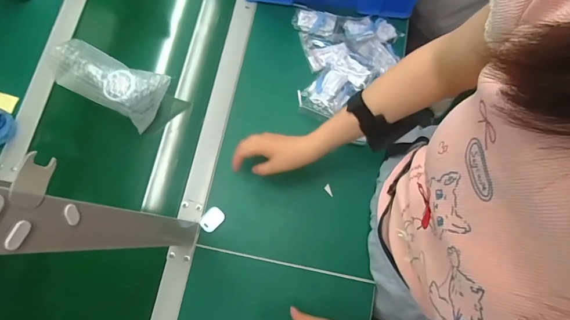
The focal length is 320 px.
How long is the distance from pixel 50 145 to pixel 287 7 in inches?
22.09

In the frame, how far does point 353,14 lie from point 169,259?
562 mm

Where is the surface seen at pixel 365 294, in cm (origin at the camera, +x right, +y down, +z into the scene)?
(12.8, 21.3, 51.2)

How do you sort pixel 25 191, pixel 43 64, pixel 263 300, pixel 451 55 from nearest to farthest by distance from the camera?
pixel 25 191 < pixel 451 55 < pixel 263 300 < pixel 43 64

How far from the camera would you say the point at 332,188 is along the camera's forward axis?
21.80 inches

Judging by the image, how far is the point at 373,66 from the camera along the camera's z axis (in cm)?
57.5

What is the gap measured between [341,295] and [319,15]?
500mm

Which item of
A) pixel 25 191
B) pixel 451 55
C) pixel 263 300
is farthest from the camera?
pixel 263 300

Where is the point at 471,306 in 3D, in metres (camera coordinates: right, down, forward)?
(0.117, 0.092, 0.204)

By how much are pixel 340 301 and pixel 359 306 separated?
30 millimetres

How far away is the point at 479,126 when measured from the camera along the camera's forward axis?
7.94 inches

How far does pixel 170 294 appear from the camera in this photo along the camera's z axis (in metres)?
0.52

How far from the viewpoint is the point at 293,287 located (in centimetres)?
52.4

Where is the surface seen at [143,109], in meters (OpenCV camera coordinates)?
(-0.249, -0.089, 0.571)

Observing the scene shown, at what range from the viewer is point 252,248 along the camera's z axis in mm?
534

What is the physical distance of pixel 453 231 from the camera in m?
0.22

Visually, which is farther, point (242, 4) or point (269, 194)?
point (242, 4)

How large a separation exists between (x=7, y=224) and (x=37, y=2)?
0.81m

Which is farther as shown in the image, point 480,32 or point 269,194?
point 269,194

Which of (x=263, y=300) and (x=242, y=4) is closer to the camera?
(x=263, y=300)

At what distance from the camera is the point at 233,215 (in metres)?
0.54

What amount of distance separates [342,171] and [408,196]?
227 millimetres

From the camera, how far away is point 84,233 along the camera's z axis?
256mm
